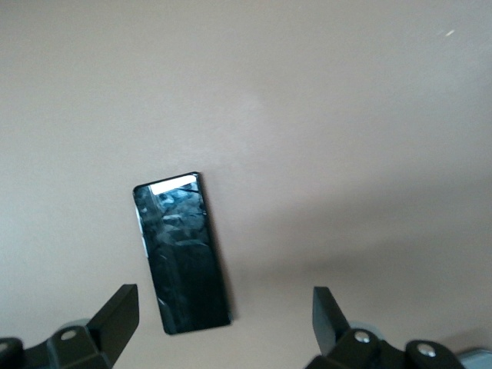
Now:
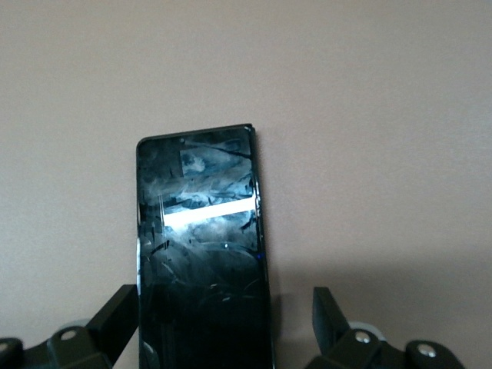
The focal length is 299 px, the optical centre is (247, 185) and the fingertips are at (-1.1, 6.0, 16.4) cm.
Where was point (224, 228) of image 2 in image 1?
[190, 232]
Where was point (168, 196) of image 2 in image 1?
[157, 219]
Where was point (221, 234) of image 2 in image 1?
[189, 236]
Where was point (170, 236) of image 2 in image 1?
[162, 240]
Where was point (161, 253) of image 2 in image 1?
[158, 250]
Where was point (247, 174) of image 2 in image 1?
[198, 202]
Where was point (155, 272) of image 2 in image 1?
[157, 260]
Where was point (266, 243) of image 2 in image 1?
[214, 236]
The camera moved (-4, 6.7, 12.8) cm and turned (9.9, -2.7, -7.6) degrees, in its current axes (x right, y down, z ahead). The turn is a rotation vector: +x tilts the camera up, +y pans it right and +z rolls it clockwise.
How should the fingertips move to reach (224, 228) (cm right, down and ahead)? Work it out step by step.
In image 1: (190, 232)
Lens distortion: small
Without the rotation = (190, 232) rotated by (-9.9, 2.7, 7.6) degrees = (193, 279)
Shift in y = 279 - 228 = 51 px
Pixels from centre = 279 - 185 = 94 px
Depth = (focal length × move down - pixels from centre × move ahead) / shift = (299 × 6.7 - 94 × 12.8) / 51 = (2003.3 - 1203.2) / 51 = 800.1 / 51 = 15.7 cm
Right of the camera = (x - centre x) × depth / focal length = (224 - 247) × 15.7 / 299 = -1.2 cm
Down from the camera = (y - centre y) × depth / focal length = (228 - 185) × 15.7 / 299 = 2.3 cm
From the fingertips = (right, down, depth) - fingertips = (-1.2, 2.3, 15.7) - (-1.1, 6.0, 16.4) = (-0.1, -3.7, -0.7) cm
Between the fingers? no
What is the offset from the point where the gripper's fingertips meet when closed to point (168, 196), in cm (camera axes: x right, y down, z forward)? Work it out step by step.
In image 1: (157, 219)
Lens distortion: small
Without the rotation = (157, 219) rotated by (-9.9, 2.7, 7.6) degrees = (162, 260)
Shift in y = 260 - 196 = 64 px
Pixels from centre = 260 - 185 = 75 px
Depth = (focal length × move down - pixels from centre × move ahead) / shift = (299 × 6.7 - 75 × 12.8) / 64 = (2003.3 - 960) / 64 = 1043.3 / 64 = 16.3 cm
Right of the camera = (x - centre x) × depth / focal length = (168 - 247) × 16.3 / 299 = -4.3 cm
Down from the camera = (y - centre y) × depth / focal length = (196 - 185) × 16.3 / 299 = 0.6 cm
From the fingertips = (right, down, depth) - fingertips = (-4.3, 0.6, 16.3) - (-1.1, 6.0, 16.4) = (-3.2, -5.4, -0.1) cm
Between the fingers? no
